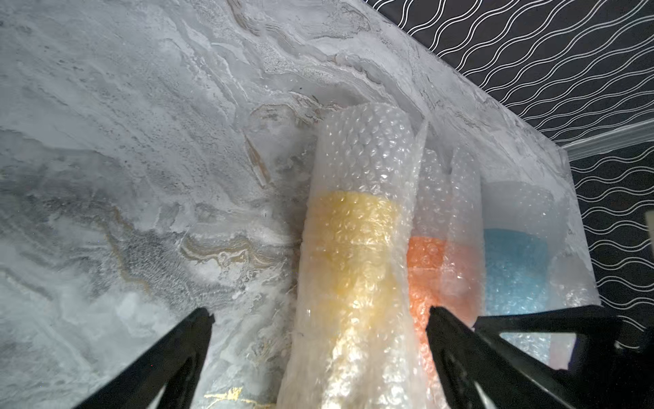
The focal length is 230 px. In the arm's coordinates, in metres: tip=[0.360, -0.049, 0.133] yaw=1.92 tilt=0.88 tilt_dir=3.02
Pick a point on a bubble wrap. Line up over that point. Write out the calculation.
Bubble wrap: pixel (353, 362)
Where the gripper would land: (255, 296)
Offset right in the image ≈ 0.048 m
Offset up in the image ≈ -0.034 m
Image right, in the arm's axes = (cos(yaw), sin(yaw)) = (cos(1.92), sin(1.92)) = (-0.342, 0.940)
Image up, in the arm's axes = (-sin(yaw), cos(yaw)) = (-0.940, -0.342)
Move = offset right × image right + offset up × image up = 0.048 × (-0.342, 0.940) + (-0.034) × (-0.940, -0.342) = (0.016, 0.057) m
Target = tip + move = (0.360, -0.049) + (0.016, 0.057) = (0.376, 0.008) m
Distance to move = √(0.016² + 0.057²) = 0.059 m
Already lined up (within 0.02 m)? 0.059 ≥ 0.02, so no
